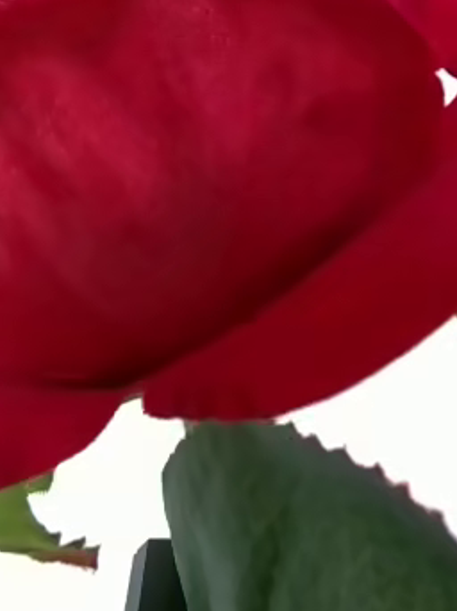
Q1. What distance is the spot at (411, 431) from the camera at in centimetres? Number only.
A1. 25.3

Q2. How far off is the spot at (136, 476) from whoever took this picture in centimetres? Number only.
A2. 22.6

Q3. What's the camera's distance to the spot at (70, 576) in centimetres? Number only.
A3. 22.6

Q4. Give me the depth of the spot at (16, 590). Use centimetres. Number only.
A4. 22.2

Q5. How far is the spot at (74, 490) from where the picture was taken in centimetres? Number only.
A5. 22.1

